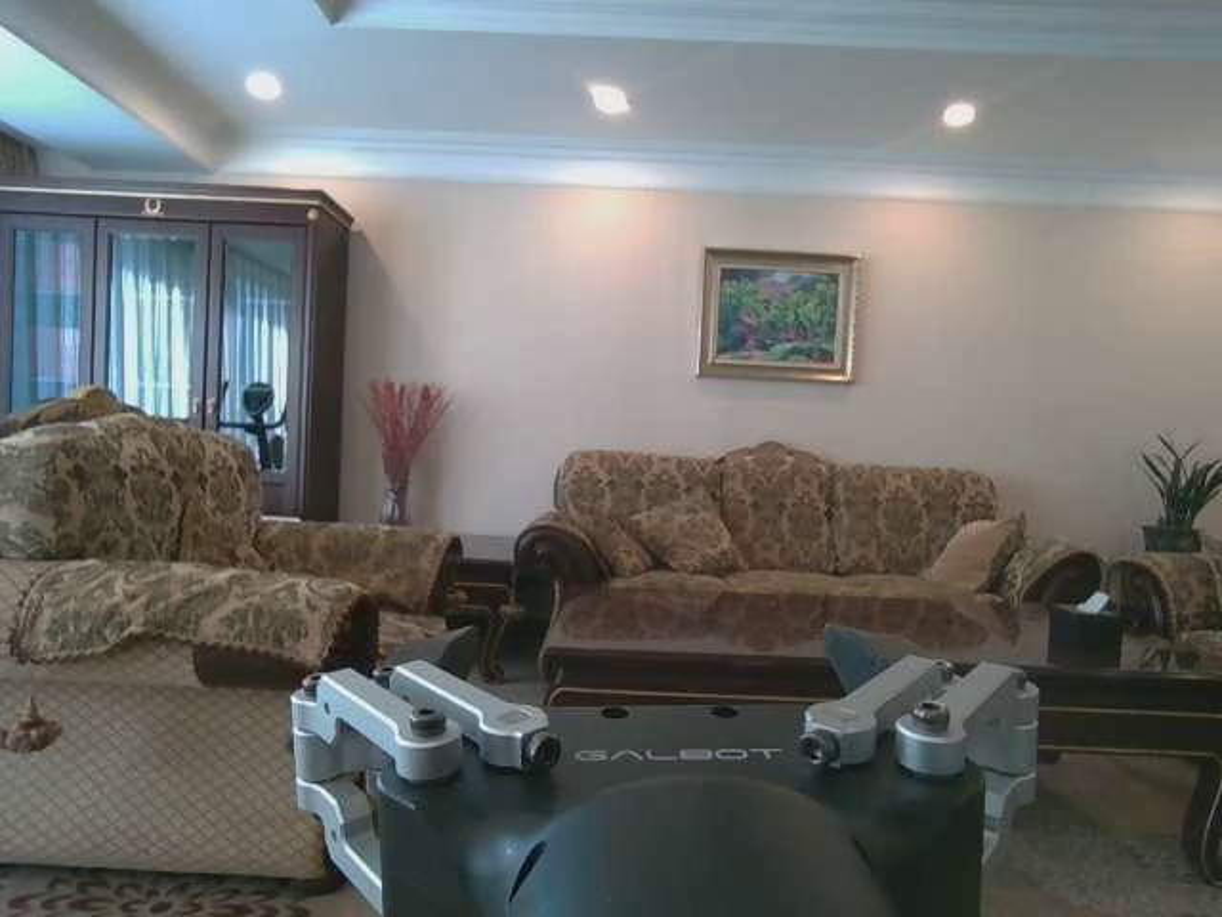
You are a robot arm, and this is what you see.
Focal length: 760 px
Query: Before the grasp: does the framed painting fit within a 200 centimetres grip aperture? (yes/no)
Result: yes
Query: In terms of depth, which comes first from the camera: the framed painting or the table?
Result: the table
